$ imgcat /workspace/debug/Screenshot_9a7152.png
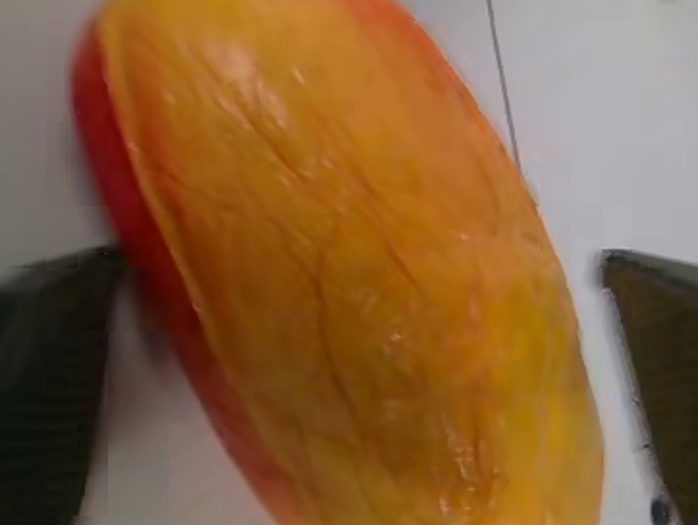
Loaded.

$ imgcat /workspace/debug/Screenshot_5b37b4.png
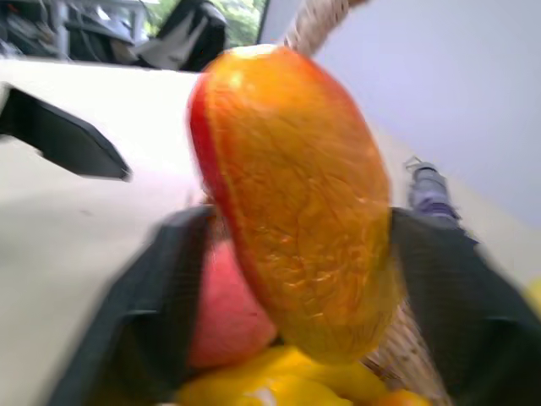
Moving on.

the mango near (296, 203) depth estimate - 0.08 m.
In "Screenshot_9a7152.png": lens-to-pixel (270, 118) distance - 0.08 m.
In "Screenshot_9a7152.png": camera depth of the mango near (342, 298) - 0.08 m.
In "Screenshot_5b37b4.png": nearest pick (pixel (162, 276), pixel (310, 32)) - Pixel (162, 276).
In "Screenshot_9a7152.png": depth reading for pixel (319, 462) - 0.09 m.
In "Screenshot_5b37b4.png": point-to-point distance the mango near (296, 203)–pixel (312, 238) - 0.01 m.
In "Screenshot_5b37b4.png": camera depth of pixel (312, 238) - 0.09 m.
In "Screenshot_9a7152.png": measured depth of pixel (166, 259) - 0.08 m.
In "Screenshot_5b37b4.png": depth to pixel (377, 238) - 0.09 m.
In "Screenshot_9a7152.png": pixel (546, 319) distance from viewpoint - 0.10 m.
